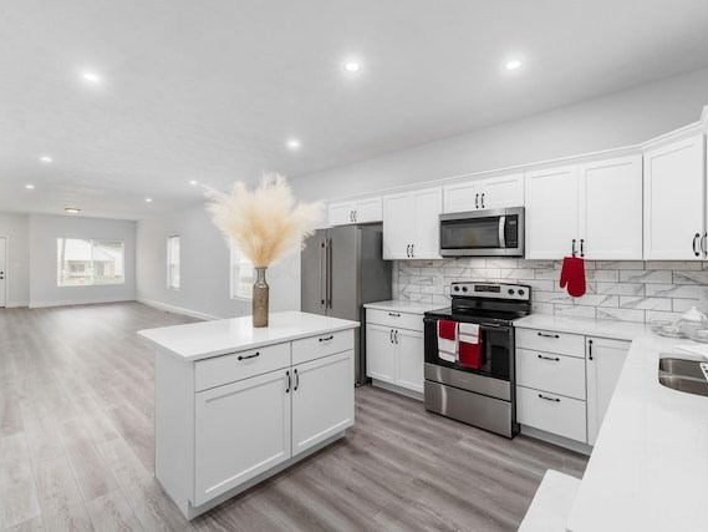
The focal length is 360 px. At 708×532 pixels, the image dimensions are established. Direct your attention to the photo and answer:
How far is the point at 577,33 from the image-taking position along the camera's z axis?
7.12 ft

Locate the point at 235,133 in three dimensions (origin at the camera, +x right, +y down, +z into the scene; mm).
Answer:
(-1238, -1375, 3736)

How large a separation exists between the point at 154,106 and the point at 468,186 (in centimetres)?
286

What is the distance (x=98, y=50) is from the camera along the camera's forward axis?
2.24 metres

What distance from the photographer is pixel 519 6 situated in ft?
6.40

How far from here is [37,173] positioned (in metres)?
5.15

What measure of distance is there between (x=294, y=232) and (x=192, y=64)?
1344mm

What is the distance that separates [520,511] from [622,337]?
1270 mm

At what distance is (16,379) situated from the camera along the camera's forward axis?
3955mm

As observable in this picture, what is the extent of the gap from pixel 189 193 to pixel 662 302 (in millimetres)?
6901

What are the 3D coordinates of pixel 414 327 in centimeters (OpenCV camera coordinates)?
(58, 58, 348)

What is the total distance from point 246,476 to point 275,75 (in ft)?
8.68

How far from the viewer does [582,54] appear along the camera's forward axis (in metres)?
2.38

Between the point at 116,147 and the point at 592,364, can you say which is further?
the point at 116,147

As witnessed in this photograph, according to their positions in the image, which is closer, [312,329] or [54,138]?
[312,329]

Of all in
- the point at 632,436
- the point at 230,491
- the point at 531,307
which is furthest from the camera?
the point at 531,307

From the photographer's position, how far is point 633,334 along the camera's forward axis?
94.0 inches

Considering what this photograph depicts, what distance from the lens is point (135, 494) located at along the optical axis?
207 cm

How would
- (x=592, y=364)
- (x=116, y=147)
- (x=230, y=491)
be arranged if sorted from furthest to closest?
(x=116, y=147) → (x=592, y=364) → (x=230, y=491)

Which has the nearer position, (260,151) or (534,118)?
(534,118)

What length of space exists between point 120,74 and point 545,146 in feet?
11.3

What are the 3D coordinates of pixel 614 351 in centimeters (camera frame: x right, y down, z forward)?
(171, 57, 244)

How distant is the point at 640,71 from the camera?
2.59m
